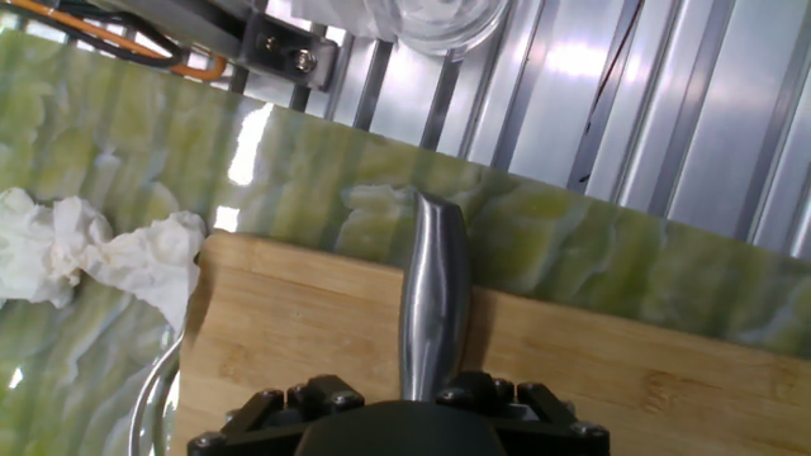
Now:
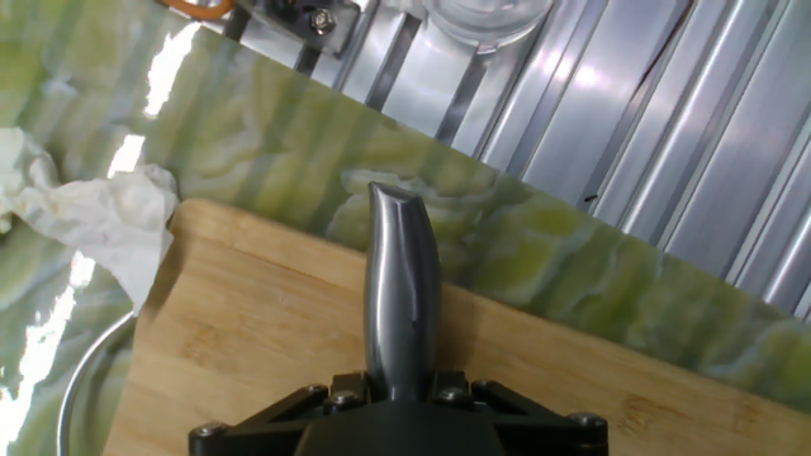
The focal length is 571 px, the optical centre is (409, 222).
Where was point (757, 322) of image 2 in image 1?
[786, 278]
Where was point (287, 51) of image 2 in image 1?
[282, 94]
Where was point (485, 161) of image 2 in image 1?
[470, 159]
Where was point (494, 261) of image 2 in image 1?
[493, 253]
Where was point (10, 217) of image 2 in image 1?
[78, 272]
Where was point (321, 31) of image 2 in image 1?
[305, 69]
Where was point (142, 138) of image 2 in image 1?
[174, 190]
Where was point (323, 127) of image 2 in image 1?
[320, 153]
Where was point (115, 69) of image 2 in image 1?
[149, 135]
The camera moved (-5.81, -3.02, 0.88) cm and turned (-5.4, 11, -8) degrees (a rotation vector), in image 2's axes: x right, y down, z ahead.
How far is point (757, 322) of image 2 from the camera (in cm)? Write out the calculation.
Same point in image 1: (786, 278)
Lens distortion: small
Corrected for the turn = (786, 278) rotated by (5.4, -11, 8) degrees = (636, 261)
Disparity in x = 636 - 757 = -121 px
Pixels from centre = 636 - 409 = 227 px
Depth = (focal length * move right - pixels from centre * move ahead) / disparity = (571 * (-5.81) - 227 * 0.88) / (-121) = (-3317.51 - 199.76) / (-121) = -3517.27 / (-121) = 29.1 cm
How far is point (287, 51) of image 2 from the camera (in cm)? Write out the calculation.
Same point in image 1: (282, 94)
Lens distortion: small
Corrected for the turn = (282, 94) rotated by (5.4, -11, 8) degrees = (180, 0)
Disparity in x = 180 - 287 = -107 px
Pixels from centre = 180 - 409 = -229 px
Depth = (focal length * move right - pixels from centre * move ahead) / disparity = (571 * (-5.81) - (-229) * 0.88) / (-107) = (-3317.51 - (-201.52)) / (-107) = -3115.99 / (-107) = 29.1 cm
